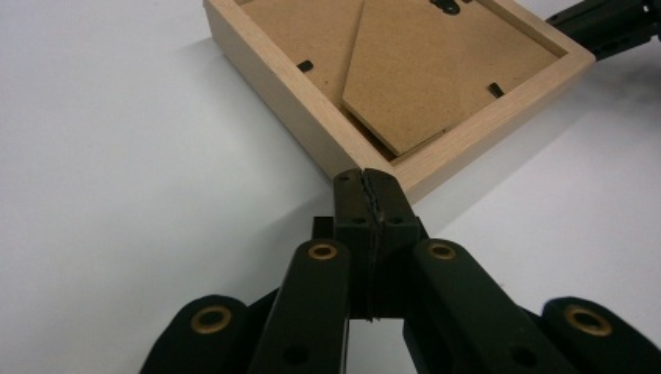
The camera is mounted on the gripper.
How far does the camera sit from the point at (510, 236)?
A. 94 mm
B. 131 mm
B
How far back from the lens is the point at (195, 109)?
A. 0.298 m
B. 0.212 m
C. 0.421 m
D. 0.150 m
D
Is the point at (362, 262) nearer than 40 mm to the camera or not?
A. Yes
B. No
B
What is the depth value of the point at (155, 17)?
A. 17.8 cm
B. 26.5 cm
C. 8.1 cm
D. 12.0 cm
A
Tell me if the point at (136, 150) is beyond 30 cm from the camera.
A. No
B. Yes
A
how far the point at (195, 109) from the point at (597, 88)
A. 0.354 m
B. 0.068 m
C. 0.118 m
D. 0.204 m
D
